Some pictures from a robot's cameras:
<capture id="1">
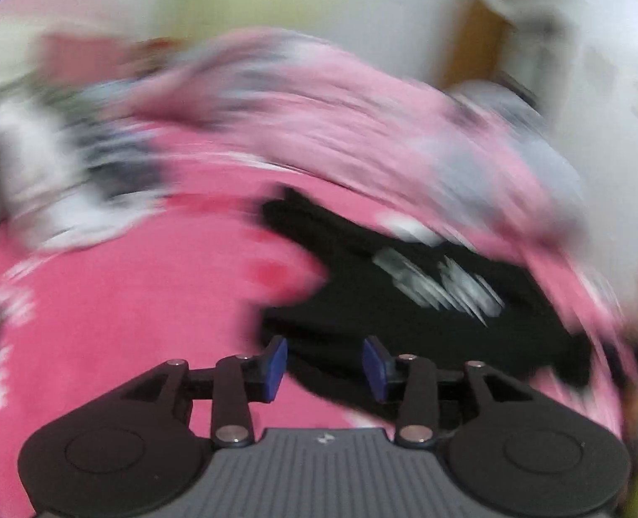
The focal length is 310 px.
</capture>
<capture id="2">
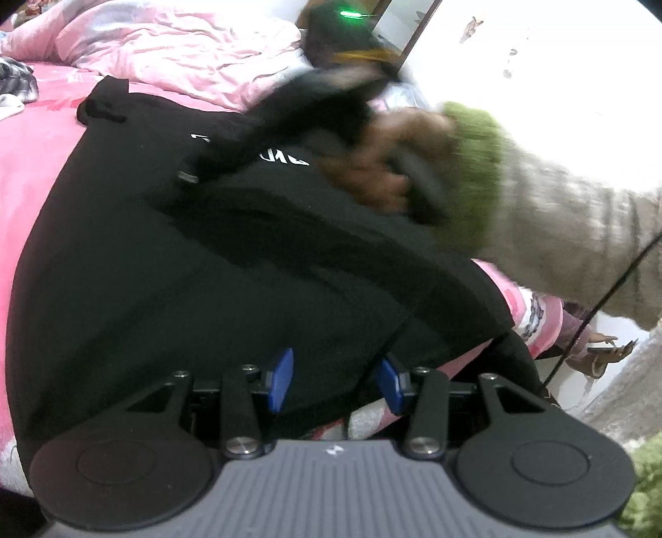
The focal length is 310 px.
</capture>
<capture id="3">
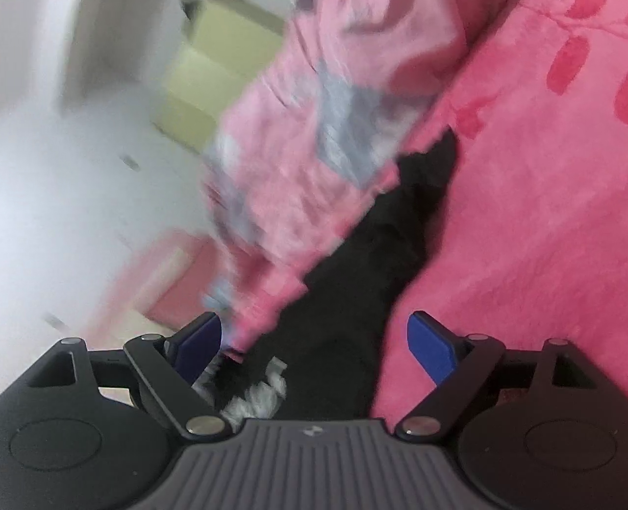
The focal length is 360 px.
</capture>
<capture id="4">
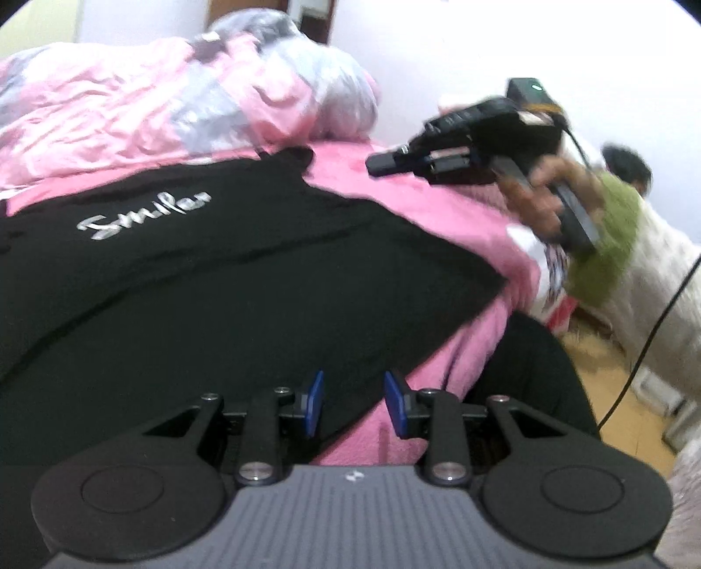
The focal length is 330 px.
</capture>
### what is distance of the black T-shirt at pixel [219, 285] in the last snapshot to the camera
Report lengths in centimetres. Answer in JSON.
{"estimate_cm": 20.6}

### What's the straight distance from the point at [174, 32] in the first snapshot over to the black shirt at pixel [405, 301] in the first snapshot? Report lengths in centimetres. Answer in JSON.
{"estimate_cm": 226.7}

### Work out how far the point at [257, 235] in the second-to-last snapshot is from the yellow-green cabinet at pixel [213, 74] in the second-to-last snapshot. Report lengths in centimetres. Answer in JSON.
{"estimate_cm": 157.5}

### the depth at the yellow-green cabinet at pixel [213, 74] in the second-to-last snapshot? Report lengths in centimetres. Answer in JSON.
{"estimate_cm": 205.6}

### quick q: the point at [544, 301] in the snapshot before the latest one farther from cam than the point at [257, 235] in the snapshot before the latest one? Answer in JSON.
{"estimate": false}

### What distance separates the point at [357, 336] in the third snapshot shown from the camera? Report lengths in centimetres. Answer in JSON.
{"estimate_cm": 21.9}

